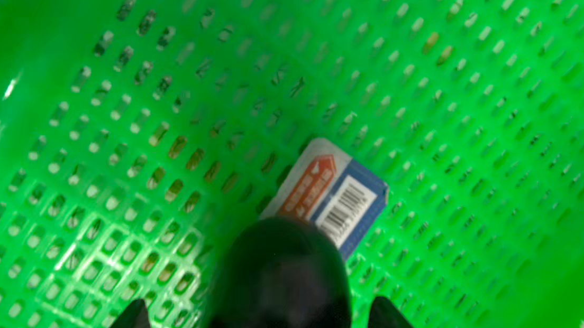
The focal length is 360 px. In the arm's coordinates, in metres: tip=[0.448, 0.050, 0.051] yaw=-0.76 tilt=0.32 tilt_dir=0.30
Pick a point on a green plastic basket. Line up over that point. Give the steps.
Green plastic basket: pixel (71, 2)
Going straight down, the gripper lands at: (254, 313)
Error right in the picture ≈ -0.045 m
Error up in the picture ≈ 0.077 m
Picture right, in the arm's axes = (cos(yaw), sin(yaw)) = (cos(-0.76), sin(-0.76)) = (0.725, -0.689)
Picture up, in the arm's axes = (-sin(yaw), cos(yaw)) = (0.689, 0.725)
Move = error right × picture right + error up × picture up = -0.045 × (0.725, -0.689) + 0.077 × (0.689, 0.725) = (0.020, 0.087) m
Goal = tip + move = (0.448, 0.050) + (0.020, 0.087) = (0.468, 0.137) m
Distance to move = √(0.020² + 0.087²) = 0.089 m
Lined up to begin with (within 0.02 m)? 0.089 ≥ 0.02, so no
